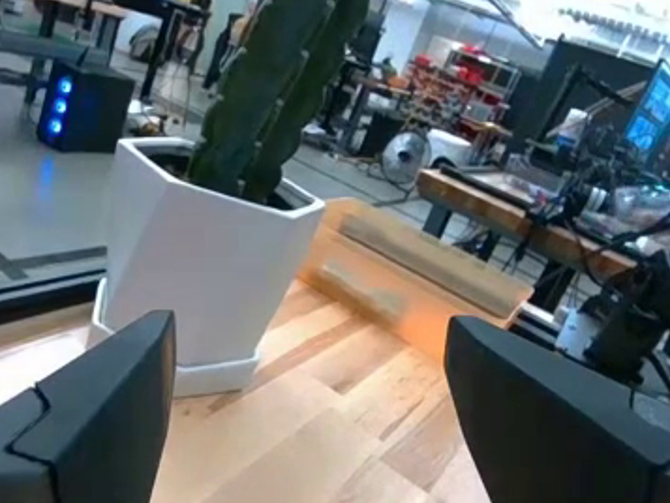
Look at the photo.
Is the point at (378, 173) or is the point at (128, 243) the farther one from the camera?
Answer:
point at (378, 173)
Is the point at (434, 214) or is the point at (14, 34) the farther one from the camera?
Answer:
point at (14, 34)
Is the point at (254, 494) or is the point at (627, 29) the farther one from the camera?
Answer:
point at (627, 29)
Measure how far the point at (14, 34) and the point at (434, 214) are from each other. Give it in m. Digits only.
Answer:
2.46
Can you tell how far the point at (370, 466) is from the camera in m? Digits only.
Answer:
0.41
